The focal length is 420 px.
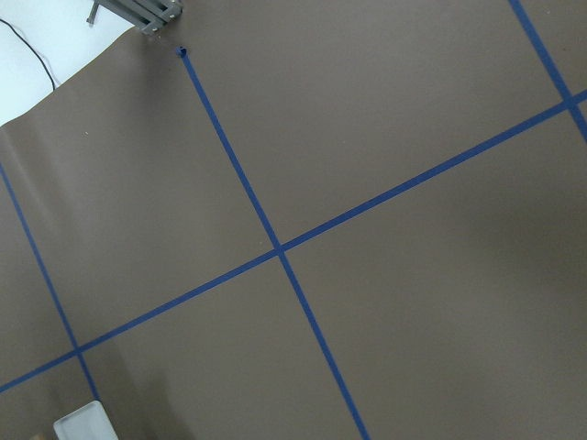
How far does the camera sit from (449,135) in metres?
0.519

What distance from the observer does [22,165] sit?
72.2 cm

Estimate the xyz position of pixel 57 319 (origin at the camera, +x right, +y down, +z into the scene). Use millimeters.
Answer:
(-402, 171, 717)

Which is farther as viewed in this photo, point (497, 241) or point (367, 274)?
point (367, 274)

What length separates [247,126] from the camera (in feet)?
1.958

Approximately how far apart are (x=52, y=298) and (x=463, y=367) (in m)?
0.651

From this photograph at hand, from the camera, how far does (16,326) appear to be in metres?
0.746

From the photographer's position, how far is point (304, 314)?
58.7cm

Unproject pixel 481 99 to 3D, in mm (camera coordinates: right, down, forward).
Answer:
(224, -143, 507)

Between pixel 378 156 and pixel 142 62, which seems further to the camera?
pixel 142 62

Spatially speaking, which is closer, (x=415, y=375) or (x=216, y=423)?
(x=415, y=375)

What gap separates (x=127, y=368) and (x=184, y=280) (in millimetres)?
183

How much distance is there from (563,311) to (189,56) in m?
0.593

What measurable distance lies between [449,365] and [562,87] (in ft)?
1.166

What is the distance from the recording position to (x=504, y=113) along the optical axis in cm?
50.0

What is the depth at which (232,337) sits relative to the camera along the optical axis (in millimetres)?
621

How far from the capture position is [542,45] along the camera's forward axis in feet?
1.590

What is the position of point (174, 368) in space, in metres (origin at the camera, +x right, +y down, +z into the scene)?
(-0.185, 0.230, 0.654)

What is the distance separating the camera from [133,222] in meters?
0.662

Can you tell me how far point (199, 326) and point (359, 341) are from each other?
240 mm

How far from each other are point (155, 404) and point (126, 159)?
0.387m

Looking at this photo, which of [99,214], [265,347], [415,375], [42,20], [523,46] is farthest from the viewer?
[42,20]

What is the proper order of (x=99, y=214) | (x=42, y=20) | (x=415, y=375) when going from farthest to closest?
1. (x=42, y=20)
2. (x=99, y=214)
3. (x=415, y=375)
